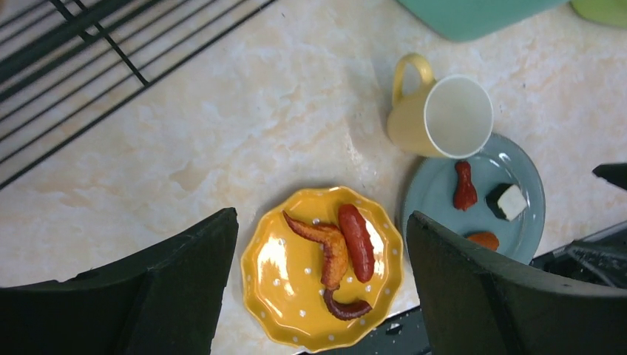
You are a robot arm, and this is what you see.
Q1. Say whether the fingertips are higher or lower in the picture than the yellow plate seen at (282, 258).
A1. Higher.

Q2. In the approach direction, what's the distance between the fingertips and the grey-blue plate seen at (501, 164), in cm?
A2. 21.1

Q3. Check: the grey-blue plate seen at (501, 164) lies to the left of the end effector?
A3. No.

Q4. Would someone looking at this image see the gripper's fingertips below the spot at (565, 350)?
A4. No.

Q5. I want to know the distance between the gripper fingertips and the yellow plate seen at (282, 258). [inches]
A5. 9.3

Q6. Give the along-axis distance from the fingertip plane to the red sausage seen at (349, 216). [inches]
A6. 4.6

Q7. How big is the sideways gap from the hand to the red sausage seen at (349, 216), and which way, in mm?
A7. 34 right

